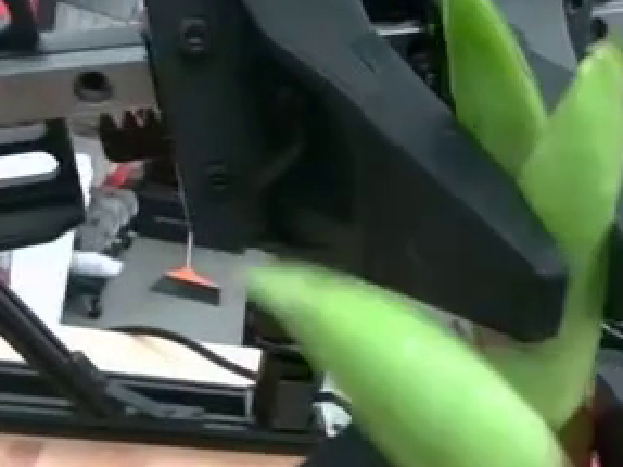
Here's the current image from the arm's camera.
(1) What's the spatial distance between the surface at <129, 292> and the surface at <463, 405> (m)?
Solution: 2.884m.
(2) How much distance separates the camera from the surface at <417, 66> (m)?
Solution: 0.136m.
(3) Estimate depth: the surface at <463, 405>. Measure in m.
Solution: 0.069m.
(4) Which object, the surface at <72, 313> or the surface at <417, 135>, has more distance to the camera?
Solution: The surface at <72, 313>.
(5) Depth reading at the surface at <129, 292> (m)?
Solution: 2.860m.
